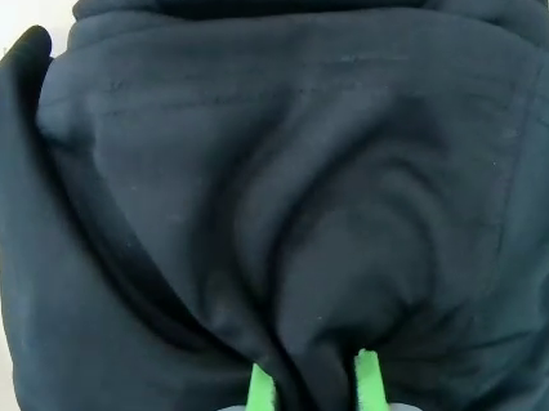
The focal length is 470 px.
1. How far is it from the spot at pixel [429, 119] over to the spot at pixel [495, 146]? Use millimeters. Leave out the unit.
21
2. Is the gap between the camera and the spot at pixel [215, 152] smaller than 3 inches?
No
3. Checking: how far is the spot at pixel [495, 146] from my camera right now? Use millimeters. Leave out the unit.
120
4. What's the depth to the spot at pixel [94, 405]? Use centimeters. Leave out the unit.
14.1
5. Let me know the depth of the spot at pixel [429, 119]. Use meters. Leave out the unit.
0.122
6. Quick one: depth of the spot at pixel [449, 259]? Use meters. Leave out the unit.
0.127
